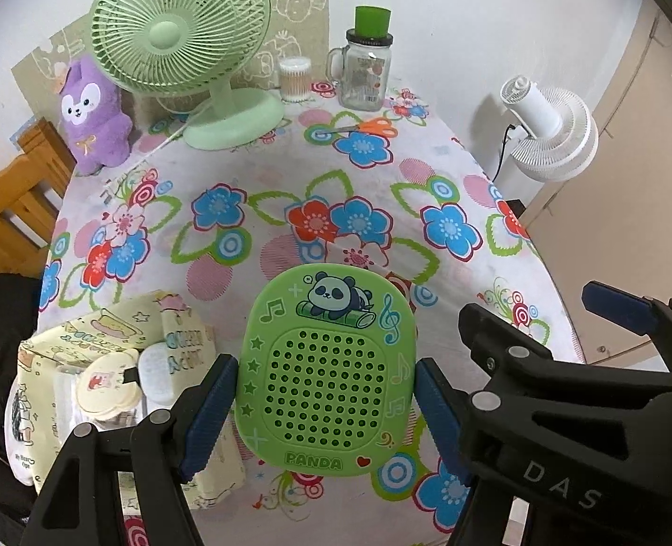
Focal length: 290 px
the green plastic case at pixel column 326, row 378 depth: 11cm.
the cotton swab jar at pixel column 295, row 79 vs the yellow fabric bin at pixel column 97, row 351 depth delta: 21cm.
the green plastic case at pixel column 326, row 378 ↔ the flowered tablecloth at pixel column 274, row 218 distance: 24cm.
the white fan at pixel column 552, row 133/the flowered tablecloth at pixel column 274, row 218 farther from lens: The white fan.
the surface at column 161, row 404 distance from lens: 18cm.
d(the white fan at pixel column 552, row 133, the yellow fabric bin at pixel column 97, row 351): 92cm.
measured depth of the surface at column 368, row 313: 12cm.
